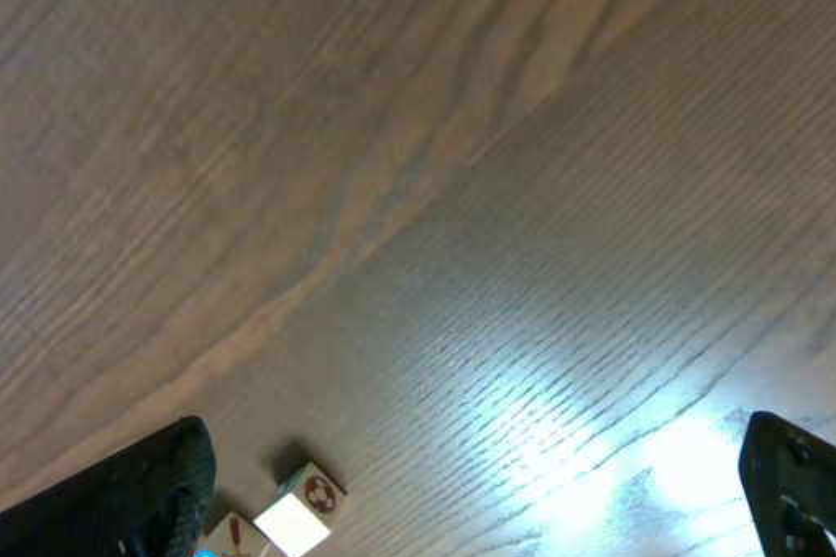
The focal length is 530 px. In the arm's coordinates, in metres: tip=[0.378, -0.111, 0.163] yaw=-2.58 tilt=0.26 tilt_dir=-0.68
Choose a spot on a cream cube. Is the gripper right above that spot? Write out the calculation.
Cream cube: pixel (298, 516)
Going straight down, the gripper lands at: (498, 271)
Offset right in the picture ~ -0.100 m
Offset up in the picture ~ -0.126 m
Picture right, in the arm's axes = (cos(yaw), sin(yaw)) = (cos(-2.58), sin(-2.58)) = (-0.846, -0.533)
Picture up, in the arm's axes = (-sin(yaw), cos(yaw)) = (0.533, -0.846)
Move = offset right * picture right + offset up * picture up = -0.100 * (-0.846, -0.533) + (-0.126) * (0.533, -0.846) = (0.017, 0.160) m
New position = tip + move = (0.378, -0.111) + (0.017, 0.160) = (0.395, 0.049) m
Length of the move = sqrt(0.017**2 + 0.160**2) = 0.161 m
Lined up (within 0.02 m)? 0.161 >= 0.02, so no
